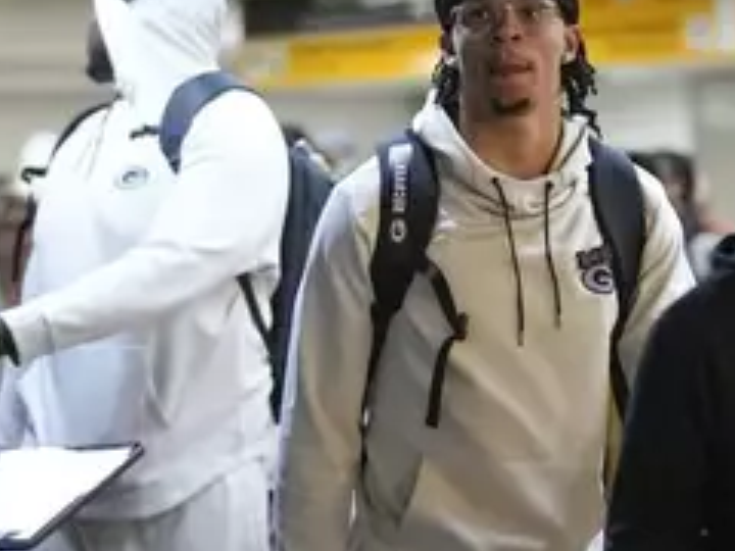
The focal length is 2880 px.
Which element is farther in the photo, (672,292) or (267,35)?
(267,35)

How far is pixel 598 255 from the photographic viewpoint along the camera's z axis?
4.79m

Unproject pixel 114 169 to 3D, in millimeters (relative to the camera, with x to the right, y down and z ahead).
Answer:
(-513, -215, 5910)

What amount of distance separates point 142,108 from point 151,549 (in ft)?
2.99

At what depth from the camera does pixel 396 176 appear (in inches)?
186

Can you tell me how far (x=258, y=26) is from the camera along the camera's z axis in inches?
869

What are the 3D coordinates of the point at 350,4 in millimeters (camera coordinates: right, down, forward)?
(-119, -1950, 20797)

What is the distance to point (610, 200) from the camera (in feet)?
15.9

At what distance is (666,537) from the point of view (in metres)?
3.88

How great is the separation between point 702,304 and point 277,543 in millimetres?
1177

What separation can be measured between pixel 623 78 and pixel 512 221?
63.0 feet

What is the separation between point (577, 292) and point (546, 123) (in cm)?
28

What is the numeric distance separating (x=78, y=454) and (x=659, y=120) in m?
19.3

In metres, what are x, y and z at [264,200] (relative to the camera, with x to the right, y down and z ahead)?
(-0.20, -0.15, 5.79)

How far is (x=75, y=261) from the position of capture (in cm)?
590

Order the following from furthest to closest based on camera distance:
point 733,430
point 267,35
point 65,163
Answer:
point 267,35
point 65,163
point 733,430

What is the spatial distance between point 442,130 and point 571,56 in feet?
1.19

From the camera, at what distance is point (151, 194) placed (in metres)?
5.84

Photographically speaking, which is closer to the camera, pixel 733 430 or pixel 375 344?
pixel 733 430

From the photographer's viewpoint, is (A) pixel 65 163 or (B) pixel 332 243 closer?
(B) pixel 332 243

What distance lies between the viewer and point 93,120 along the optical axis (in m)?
6.08

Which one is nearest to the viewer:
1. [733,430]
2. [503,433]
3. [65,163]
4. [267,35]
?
[733,430]

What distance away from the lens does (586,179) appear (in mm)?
4833
